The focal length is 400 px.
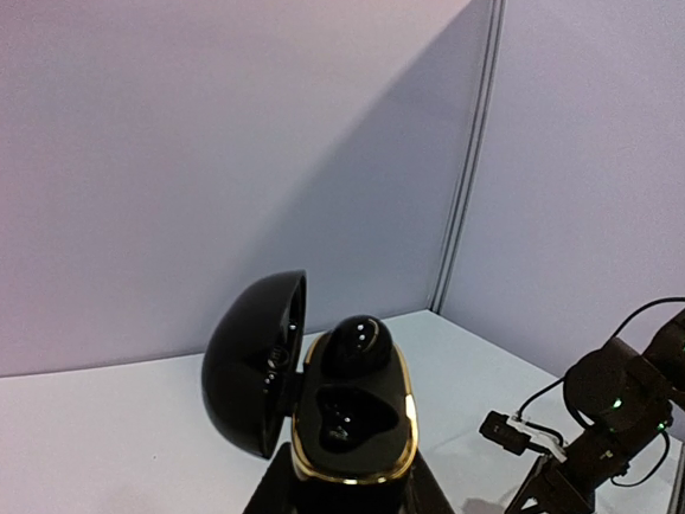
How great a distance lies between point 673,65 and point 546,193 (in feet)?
1.37

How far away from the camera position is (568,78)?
753 mm

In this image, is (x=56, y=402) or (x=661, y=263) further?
(x=661, y=263)

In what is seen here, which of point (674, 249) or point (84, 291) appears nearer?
point (84, 291)

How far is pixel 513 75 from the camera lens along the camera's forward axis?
85.8cm

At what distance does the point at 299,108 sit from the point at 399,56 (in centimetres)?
25.9

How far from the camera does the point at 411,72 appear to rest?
0.76 m

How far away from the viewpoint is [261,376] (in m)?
0.07

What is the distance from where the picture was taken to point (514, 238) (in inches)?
35.35

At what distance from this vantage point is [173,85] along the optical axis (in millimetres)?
480

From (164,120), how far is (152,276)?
227 millimetres

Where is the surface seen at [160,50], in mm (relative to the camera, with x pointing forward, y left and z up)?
(450, 242, 273)

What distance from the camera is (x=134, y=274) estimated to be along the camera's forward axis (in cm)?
53.1

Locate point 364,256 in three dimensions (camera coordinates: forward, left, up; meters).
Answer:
(0.836, -0.045, 0.001)

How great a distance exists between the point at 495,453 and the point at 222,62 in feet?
2.26

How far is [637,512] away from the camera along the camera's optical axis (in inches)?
14.95

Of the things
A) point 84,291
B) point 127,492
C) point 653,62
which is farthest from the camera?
point 653,62

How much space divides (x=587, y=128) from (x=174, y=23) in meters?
0.81

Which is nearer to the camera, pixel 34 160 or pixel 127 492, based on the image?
pixel 127 492

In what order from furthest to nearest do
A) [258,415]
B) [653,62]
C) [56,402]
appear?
[653,62]
[56,402]
[258,415]

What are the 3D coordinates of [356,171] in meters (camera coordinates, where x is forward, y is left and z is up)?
(0.744, -0.025, 0.161)

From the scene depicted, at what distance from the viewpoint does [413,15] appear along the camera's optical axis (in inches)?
27.75

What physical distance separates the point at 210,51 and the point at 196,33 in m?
0.03
